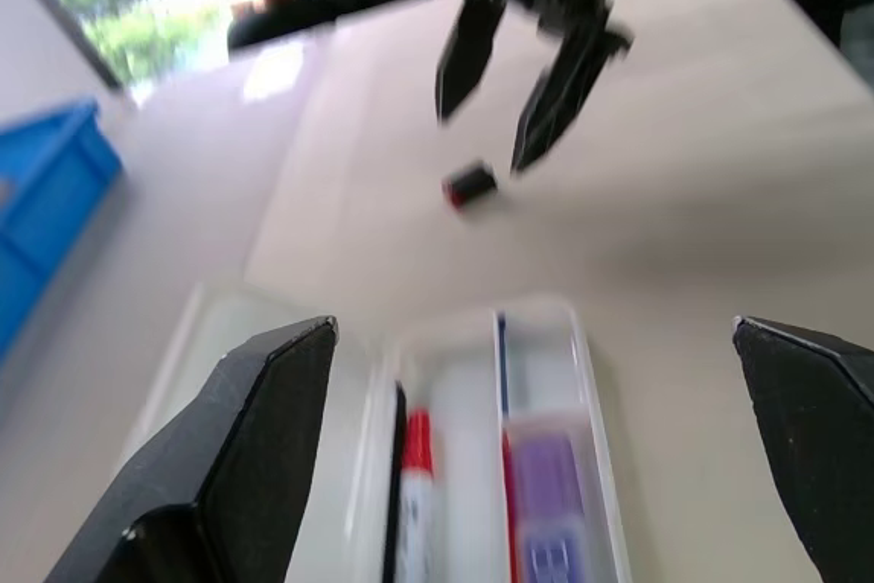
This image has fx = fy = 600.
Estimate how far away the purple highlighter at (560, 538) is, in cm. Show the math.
True span ≈ 2.4 cm
Edges: (518, 543), (585, 536)
Span in the image = sqrt((585 - 518)^2 + (543 - 536)^2) = 67 px
Distance = focal length * true span / span in the image = 600 * 2.4 / 67 = 21.5 cm
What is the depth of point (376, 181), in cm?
42.4
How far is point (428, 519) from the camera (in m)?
0.234
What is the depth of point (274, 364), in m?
0.078
